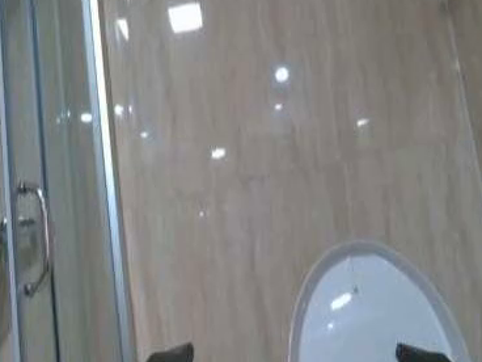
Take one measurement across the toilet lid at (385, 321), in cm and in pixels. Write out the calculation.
Real span ≈ 34.8 cm
Endpoints: (294, 321), (455, 321)
Span in pixels = 455 - 294 = 161 px
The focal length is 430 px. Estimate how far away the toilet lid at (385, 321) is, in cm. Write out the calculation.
Depth = focal length · real span / span in pixels = 430 · 34.8 / 161 = 92.9 cm
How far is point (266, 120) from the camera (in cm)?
128.4
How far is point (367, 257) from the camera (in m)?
1.011
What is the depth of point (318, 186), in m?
1.261
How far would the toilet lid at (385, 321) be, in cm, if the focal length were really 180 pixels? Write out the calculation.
Depth = focal length · real span / span in pixels = 180 · 34.8 / 161 = 38.9 cm
